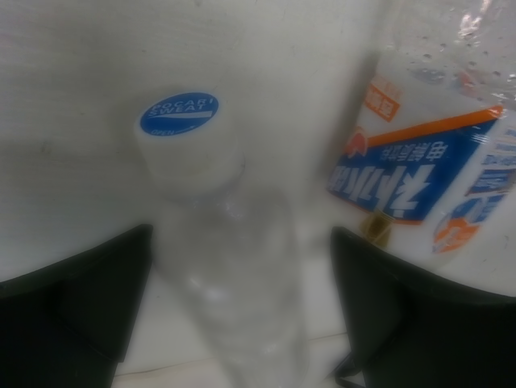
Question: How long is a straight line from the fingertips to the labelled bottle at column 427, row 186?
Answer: Roughly 81 millimetres

